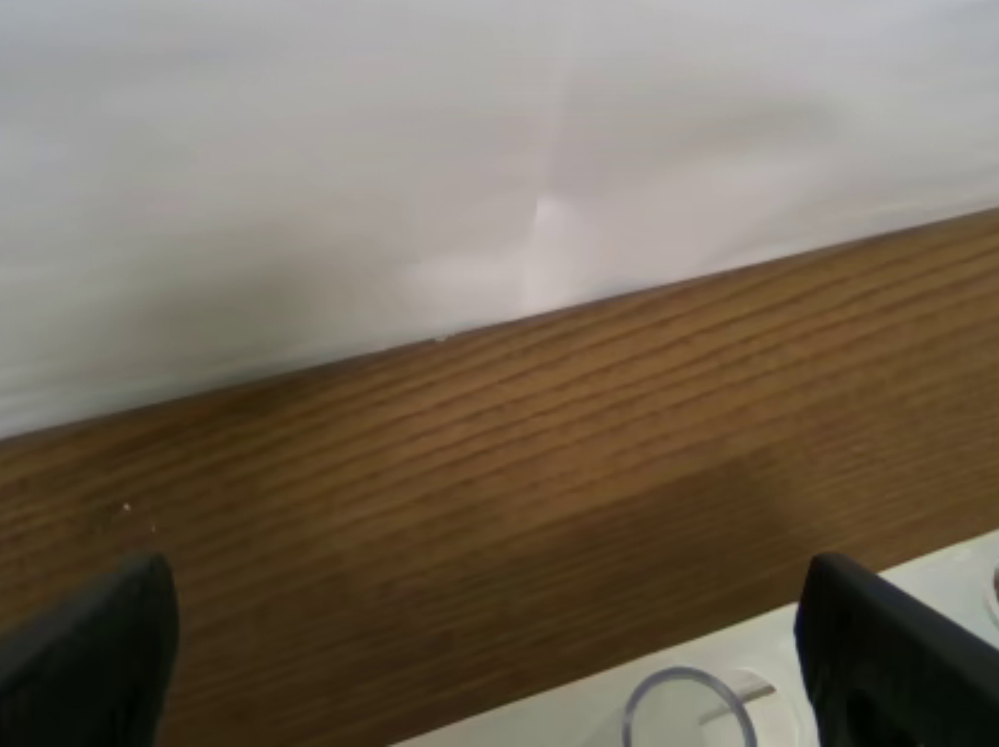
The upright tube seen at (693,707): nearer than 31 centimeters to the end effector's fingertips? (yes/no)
Yes
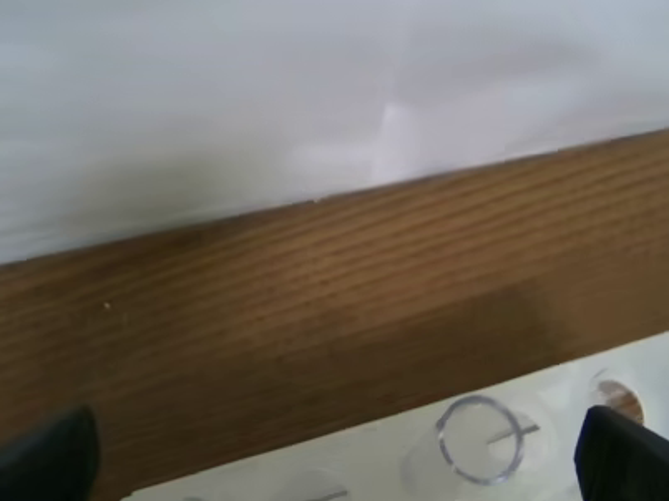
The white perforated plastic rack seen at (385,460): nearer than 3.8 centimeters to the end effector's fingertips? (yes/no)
No
